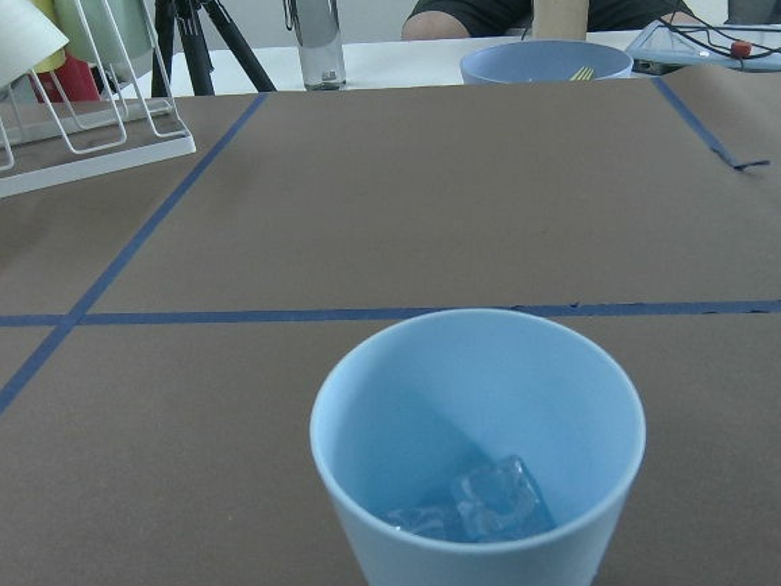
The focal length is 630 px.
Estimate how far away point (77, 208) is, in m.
0.45
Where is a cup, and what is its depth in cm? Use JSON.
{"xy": [449, 392], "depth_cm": 18.6}
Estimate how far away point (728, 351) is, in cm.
29.0
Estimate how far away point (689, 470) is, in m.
0.24
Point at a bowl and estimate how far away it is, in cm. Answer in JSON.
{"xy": [527, 61], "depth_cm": 80.4}
